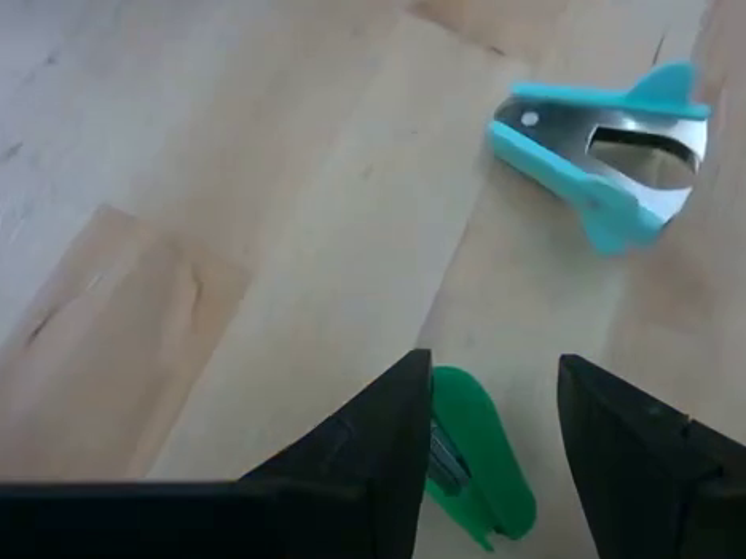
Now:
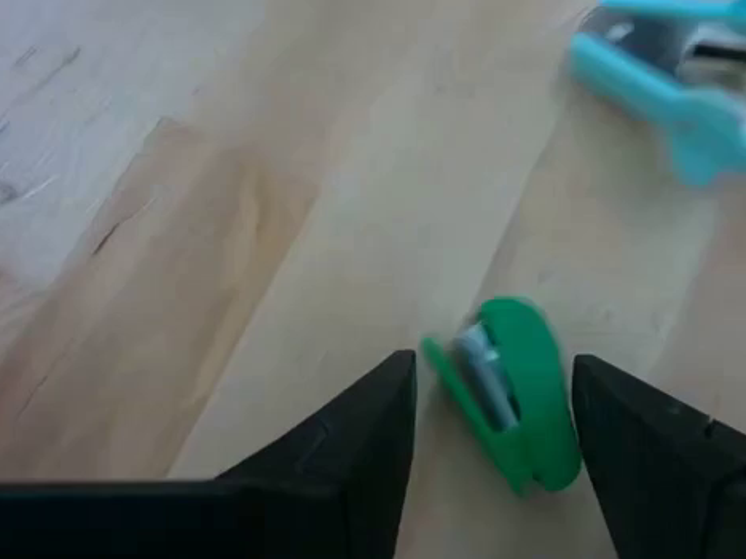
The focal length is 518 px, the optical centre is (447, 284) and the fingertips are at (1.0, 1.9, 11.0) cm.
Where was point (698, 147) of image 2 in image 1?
[605, 222]
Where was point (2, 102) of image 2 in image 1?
out of view
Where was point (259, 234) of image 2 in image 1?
[194, 316]
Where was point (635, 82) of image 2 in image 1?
[545, 164]
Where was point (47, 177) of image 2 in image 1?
out of view
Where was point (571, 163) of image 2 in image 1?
[492, 236]
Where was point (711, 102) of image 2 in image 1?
[613, 184]
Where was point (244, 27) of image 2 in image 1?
[181, 115]
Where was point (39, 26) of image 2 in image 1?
out of view
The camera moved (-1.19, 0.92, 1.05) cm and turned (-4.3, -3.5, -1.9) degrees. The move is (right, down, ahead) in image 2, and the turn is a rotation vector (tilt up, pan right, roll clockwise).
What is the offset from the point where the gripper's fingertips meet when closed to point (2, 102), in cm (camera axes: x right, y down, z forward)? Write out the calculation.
Same point in image 1: out of view, so can't triangulate
Estimated depth: about 13.8 cm
Right of the camera: about -12.0 cm
Down from the camera: about -4.9 cm
From the fingertips = (right, down, depth) - fingertips = (-12.0, -4.9, 13.8) - (1.0, 1.9, 11.0) = (-13.0, -6.8, 2.8) cm
Between the fingers? no
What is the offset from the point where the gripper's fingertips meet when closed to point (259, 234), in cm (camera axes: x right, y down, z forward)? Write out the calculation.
Same point in image 1: (194, 316)
Lens distortion: small
Corrected for the turn = (194, 316) rotated by (4.3, 3.5, 1.9) degrees = (232, 269)
Shift in y = 269 - 234 = 35 px
Pixels from centre = 269 - 284 = -15 px
Depth = (focal length * move down - pixels from centre * move ahead) / shift = (518 * 0.92 - (-15) * 1.05) / 35 = (476.56 - (-15.75)) / 35 = 492.31 / 35 = 14.1 cm
Right of the camera = (x - centre x) * depth / focal length = (259 - 447) * 14.1 / 518 = -5.1 cm
Down from the camera = (y - centre y) * depth / focal length = (234 - 284) * 14.1 / 518 = -1.4 cm
From the fingertips = (right, down, depth) - fingertips = (-5.1, -1.4, 14.1) - (1.0, 1.9, 11.0) = (-6.1, -3.3, 3.1) cm
Between the fingers? no
